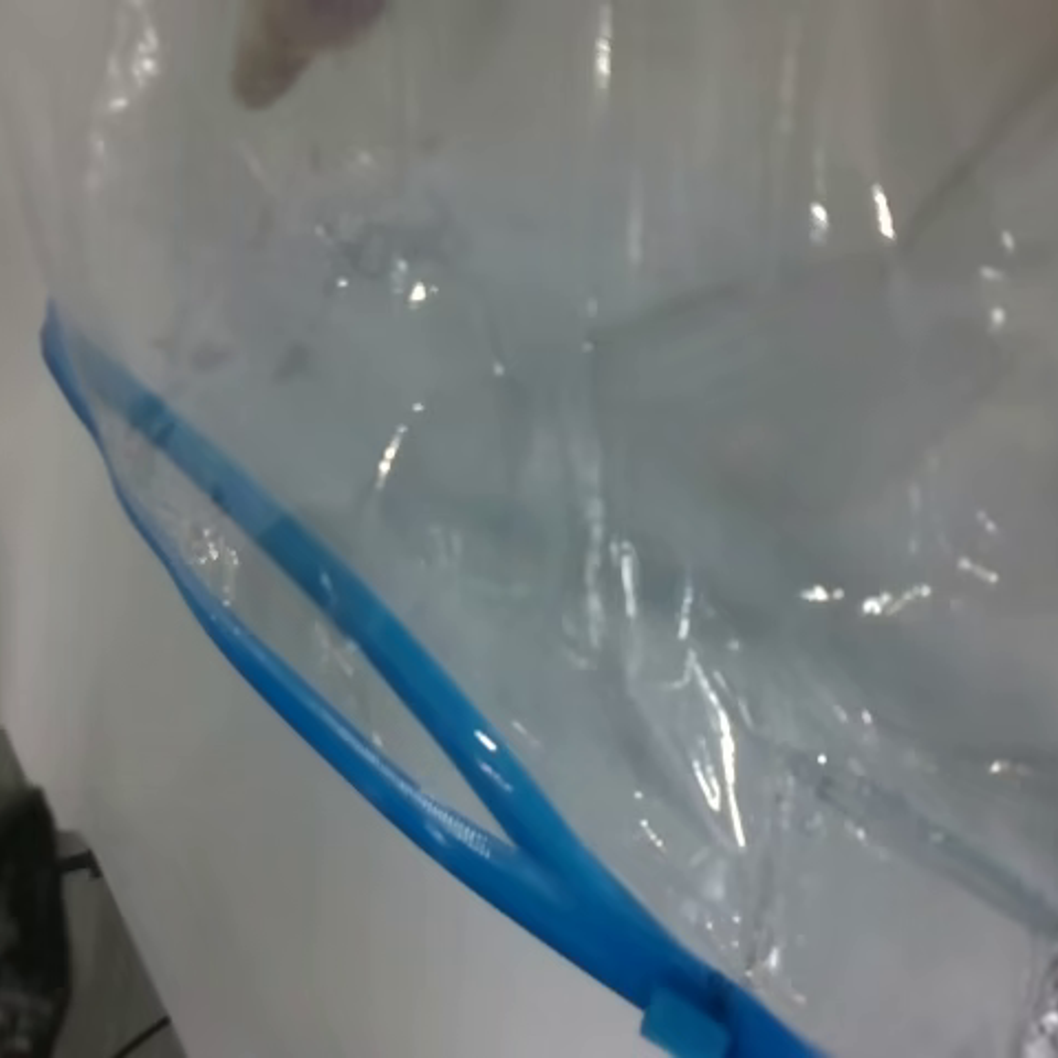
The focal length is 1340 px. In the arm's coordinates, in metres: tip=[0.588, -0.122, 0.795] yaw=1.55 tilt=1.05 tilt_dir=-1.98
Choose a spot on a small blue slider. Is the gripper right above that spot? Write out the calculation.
Small blue slider: at (682, 1026)
Going straight down, the gripper lands at: (1025, 771)
Error right in the picture: about -0.012 m
Error up in the picture: about -0.025 m
Picture right, in the arm's axes = (cos(yaw), sin(yaw)) = (cos(1.55), sin(1.55)) = (0.021, 1.000)
Picture up, in the arm's axes = (-sin(yaw), cos(yaw)) = (-1.000, 0.021)
Move = error right * picture right + error up * picture up = -0.012 * (0.021, 1.000) + (-0.025) * (-1.000, 0.021) = (0.025, -0.013) m
Goal = tip + move = (0.588, -0.122) + (0.025, -0.013) = (0.613, -0.135) m
Length of the move = sqrt(0.025^2 + (-0.013)^2) = 0.028 m
Lined up (within 0.02 m)? 0.028 >= 0.02, so no
